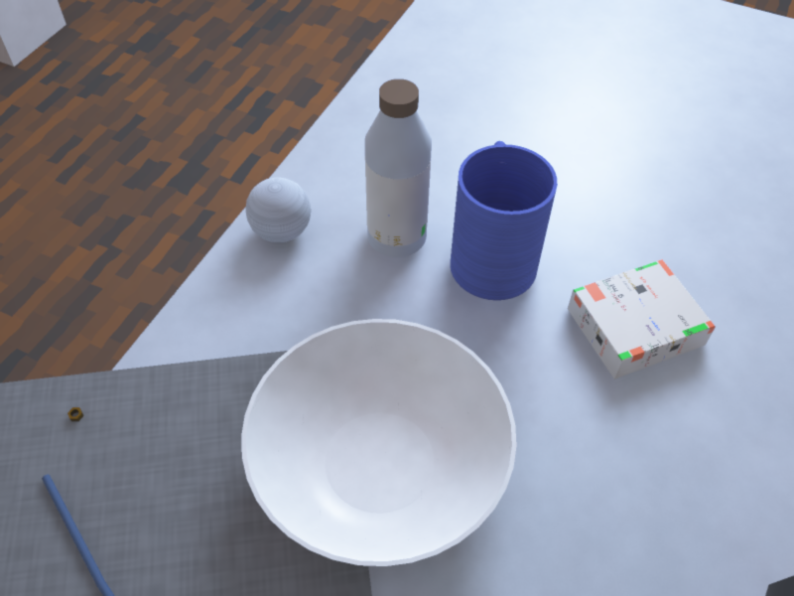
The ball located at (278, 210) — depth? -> In camera coordinates, the ball located at (278, 210) has a depth of 27.0 inches.
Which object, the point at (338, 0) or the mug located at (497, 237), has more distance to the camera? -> Of the pair the point at (338, 0) and the mug located at (497, 237), the one farther out is the point at (338, 0).
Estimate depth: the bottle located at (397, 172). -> The bottle located at (397, 172) is at a depth of 25.1 inches.
